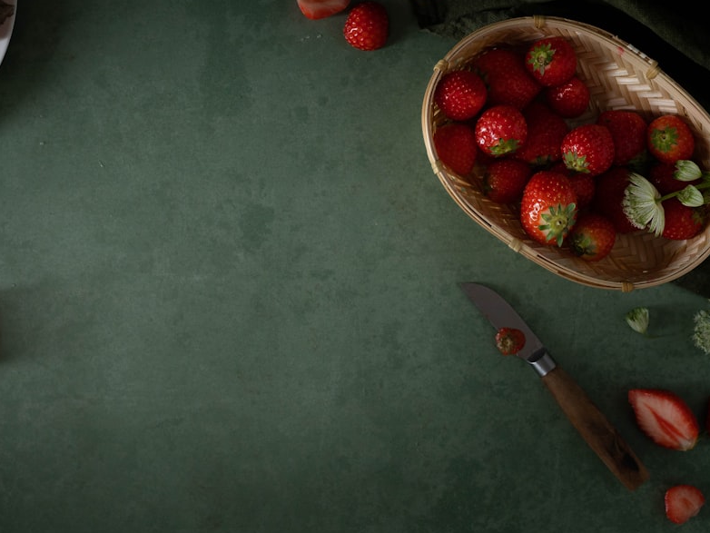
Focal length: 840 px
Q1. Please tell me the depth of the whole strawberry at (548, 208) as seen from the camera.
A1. Depth: 50.5 cm.

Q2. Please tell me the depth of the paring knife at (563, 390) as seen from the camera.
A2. Depth: 56.1 cm.

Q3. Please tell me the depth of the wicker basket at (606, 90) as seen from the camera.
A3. Depth: 54.9 cm.

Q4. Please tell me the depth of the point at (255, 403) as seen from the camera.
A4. Depth: 58.1 cm.

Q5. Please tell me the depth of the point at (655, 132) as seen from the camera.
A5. Depth: 52.5 cm.

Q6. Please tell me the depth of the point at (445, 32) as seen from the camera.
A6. Depth: 56.9 cm.

